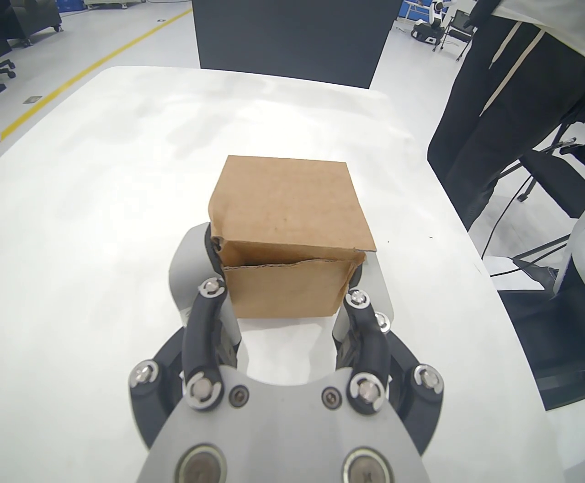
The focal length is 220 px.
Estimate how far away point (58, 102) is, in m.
1.523
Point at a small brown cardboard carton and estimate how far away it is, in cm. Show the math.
Position in the image: (291, 235)
Edges: (212, 236), (371, 236)
Apparent size = 371 - 212 = 159 px
Physical size ≈ 7.2 cm
Distance from the camera = focal length * physical size / apparent size = 220 * 7.2 / 159 = 10.0 cm
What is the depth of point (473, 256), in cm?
22.5
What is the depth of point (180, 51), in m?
2.351
